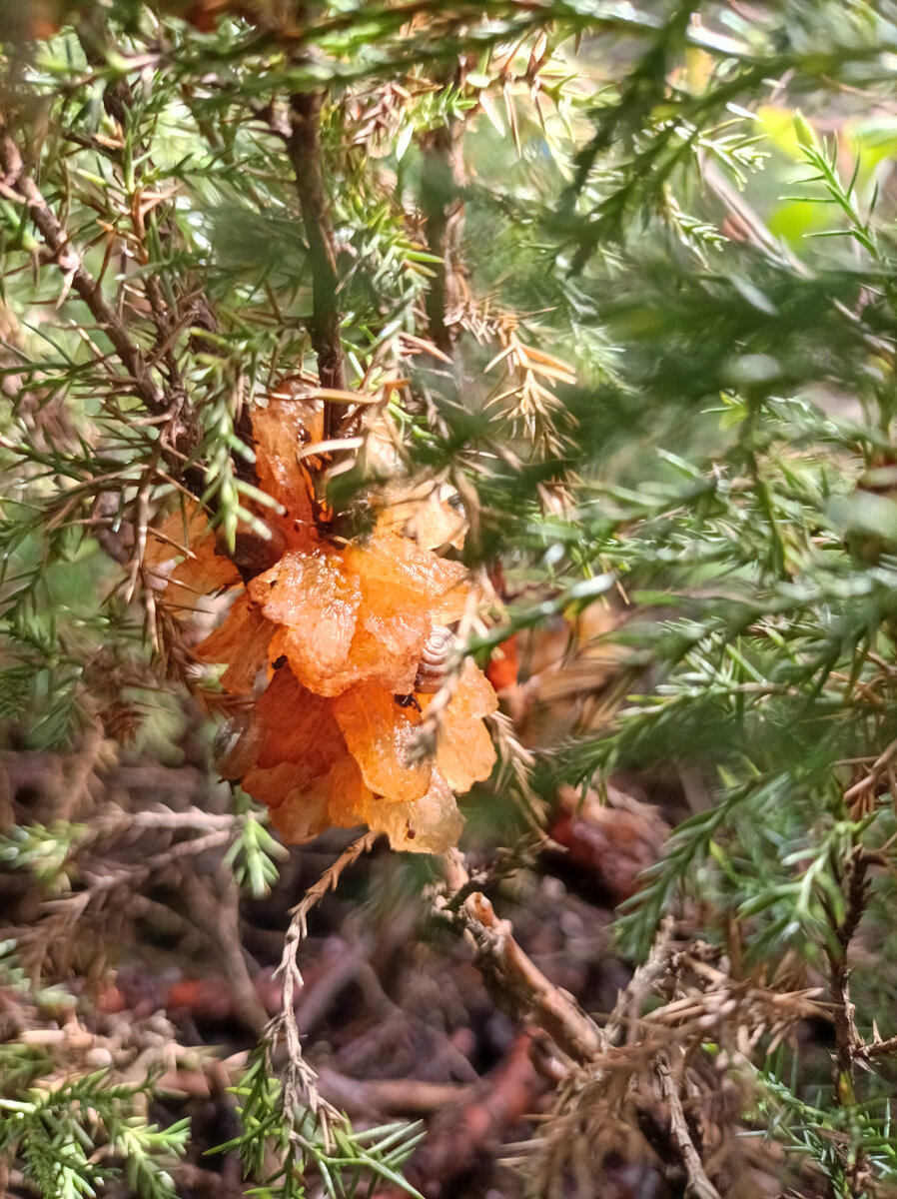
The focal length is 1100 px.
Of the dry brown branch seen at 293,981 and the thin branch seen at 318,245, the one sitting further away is the dry brown branch.
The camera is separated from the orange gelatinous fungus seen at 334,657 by 5.3 in.
